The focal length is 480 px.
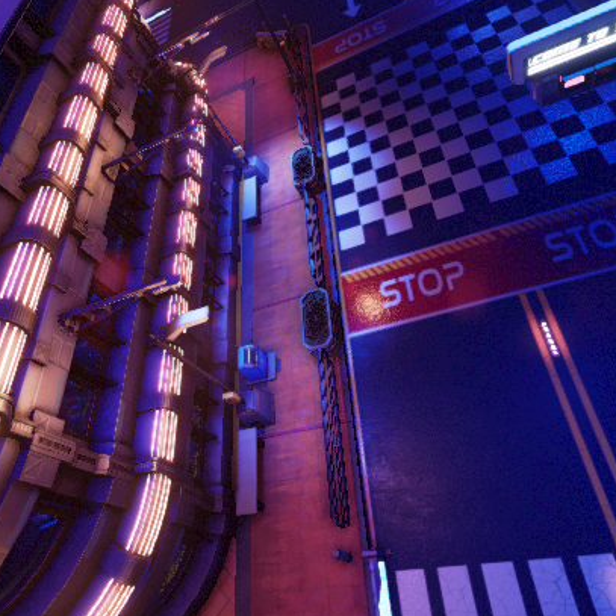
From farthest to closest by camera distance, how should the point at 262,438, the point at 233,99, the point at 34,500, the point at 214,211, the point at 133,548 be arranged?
1. the point at 233,99
2. the point at 214,211
3. the point at 262,438
4. the point at 133,548
5. the point at 34,500

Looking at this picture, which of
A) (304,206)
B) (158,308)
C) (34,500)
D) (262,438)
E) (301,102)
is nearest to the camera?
(34,500)

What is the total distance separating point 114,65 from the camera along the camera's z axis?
46.5ft

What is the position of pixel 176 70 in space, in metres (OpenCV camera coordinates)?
(-5.37, -9.66, 18.88)

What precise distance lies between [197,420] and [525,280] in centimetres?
1120

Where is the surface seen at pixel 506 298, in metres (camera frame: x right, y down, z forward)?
(5.98, -0.32, 15.09)

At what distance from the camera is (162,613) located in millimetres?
13514

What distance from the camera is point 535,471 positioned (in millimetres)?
12625

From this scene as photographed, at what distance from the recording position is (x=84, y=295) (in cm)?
1139

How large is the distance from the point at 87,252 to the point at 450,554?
38.3ft

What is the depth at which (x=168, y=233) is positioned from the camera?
15356 millimetres

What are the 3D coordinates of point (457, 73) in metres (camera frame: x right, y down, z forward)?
(6.44, -10.21, 20.90)

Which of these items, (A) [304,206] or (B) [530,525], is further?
(A) [304,206]

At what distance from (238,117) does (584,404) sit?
21363 millimetres

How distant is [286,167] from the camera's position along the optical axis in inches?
871

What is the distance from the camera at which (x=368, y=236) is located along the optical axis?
18.4 metres

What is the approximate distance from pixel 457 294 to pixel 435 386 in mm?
3171

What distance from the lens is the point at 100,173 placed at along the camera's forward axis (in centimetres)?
1313

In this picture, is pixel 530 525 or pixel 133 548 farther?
pixel 530 525

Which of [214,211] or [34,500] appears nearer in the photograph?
[34,500]

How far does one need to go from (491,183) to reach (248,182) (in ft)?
33.2

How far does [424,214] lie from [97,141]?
11308 mm

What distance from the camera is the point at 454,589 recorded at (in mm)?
12086
